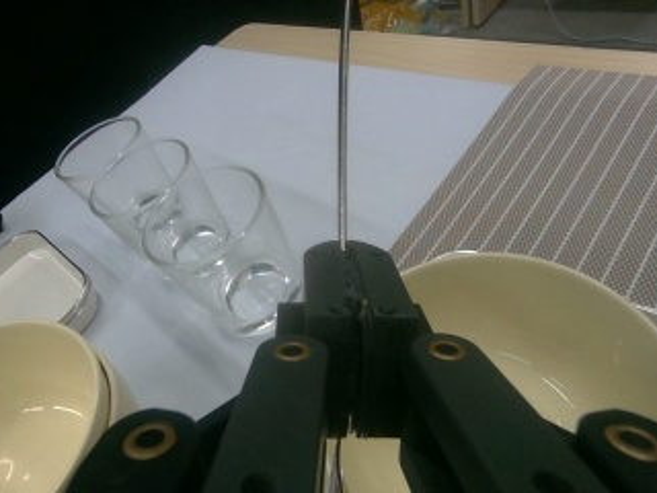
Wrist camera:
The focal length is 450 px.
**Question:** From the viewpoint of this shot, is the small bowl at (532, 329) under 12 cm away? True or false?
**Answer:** false

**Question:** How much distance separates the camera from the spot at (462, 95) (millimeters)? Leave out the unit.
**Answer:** 378

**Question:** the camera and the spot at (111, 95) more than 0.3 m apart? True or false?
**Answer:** true

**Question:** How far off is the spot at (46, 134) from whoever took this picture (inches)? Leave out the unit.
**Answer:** 22

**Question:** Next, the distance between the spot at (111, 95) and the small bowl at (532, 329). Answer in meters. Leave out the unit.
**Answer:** 0.60

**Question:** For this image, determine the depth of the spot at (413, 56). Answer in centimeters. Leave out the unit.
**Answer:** 47

